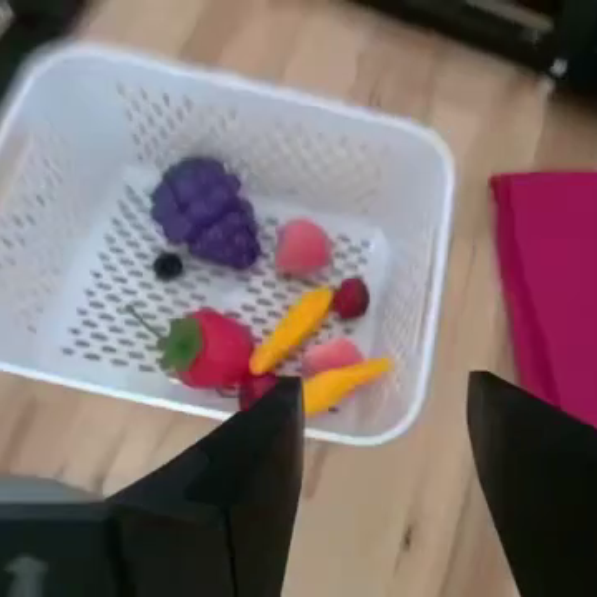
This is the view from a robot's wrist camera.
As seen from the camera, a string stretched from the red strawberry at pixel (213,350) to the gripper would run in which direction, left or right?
right
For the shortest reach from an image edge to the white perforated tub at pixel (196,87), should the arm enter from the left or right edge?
left
